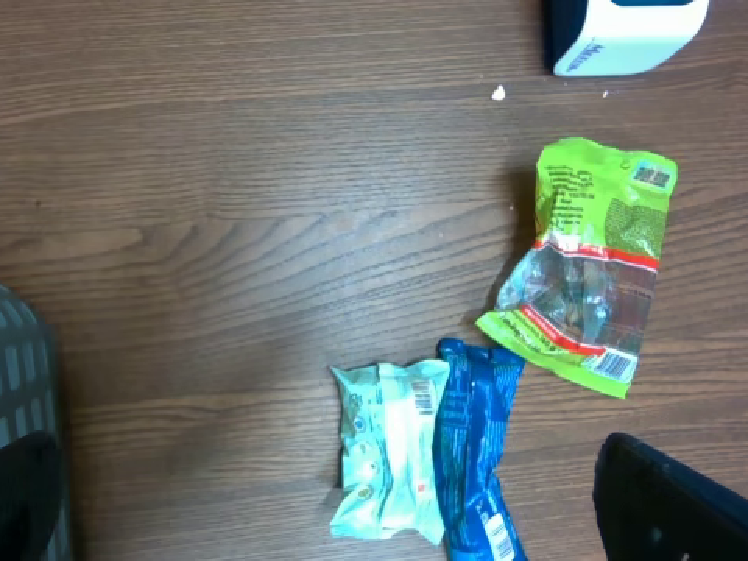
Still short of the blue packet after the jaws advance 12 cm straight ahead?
Yes.
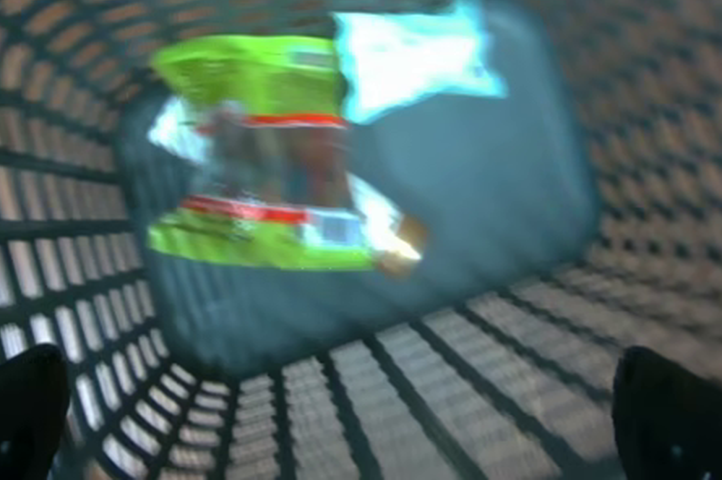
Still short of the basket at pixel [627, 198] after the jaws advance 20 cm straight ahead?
Yes.
